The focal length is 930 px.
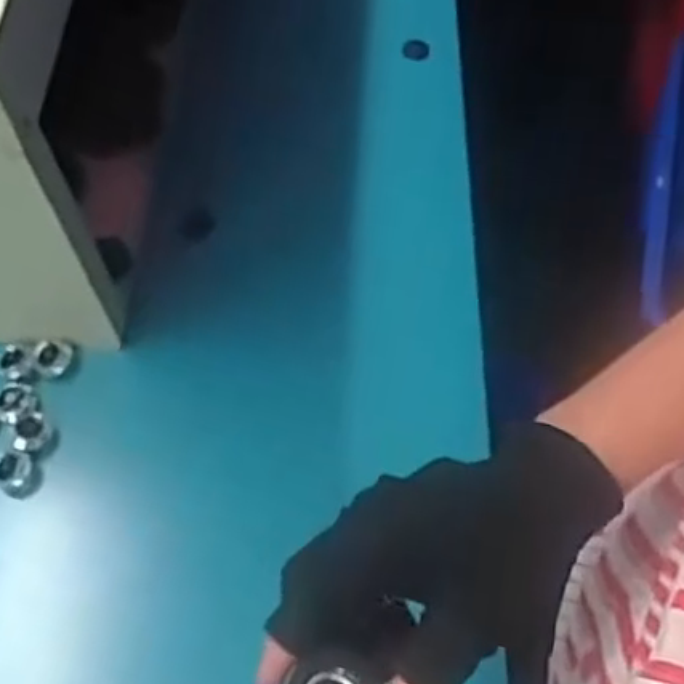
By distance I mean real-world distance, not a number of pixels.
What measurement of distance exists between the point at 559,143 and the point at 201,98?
67.15 inches

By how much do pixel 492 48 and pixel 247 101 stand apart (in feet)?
4.857

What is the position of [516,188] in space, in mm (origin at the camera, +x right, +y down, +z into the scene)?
(435, -386, 2323)

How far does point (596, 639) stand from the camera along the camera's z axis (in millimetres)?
403

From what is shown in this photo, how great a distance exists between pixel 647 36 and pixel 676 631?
6.408ft

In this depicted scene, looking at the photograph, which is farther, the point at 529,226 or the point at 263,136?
the point at 529,226

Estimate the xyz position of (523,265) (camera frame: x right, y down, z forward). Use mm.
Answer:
(470, -204, 2443)

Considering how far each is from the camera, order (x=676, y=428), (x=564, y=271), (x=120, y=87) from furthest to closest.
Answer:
1. (x=564, y=271)
2. (x=120, y=87)
3. (x=676, y=428)

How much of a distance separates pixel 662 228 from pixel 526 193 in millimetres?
1173

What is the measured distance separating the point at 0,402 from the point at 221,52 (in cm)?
32.9

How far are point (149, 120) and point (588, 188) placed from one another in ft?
6.105

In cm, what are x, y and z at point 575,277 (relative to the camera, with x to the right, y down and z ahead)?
(62.8, -17.6, 253.2)

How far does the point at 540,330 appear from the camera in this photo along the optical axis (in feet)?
8.465

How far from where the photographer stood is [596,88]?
7.049 feet

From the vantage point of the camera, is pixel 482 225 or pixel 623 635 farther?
pixel 482 225

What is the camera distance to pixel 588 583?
0.429 meters

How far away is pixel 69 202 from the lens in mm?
502

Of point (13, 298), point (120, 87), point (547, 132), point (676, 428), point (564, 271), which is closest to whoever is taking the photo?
point (676, 428)

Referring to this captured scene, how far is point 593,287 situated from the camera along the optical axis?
8.321ft

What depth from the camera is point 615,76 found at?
83.68 inches

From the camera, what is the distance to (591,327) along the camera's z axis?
2.499 meters

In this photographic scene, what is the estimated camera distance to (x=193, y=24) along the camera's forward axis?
73.6 cm

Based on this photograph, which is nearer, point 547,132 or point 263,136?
point 263,136
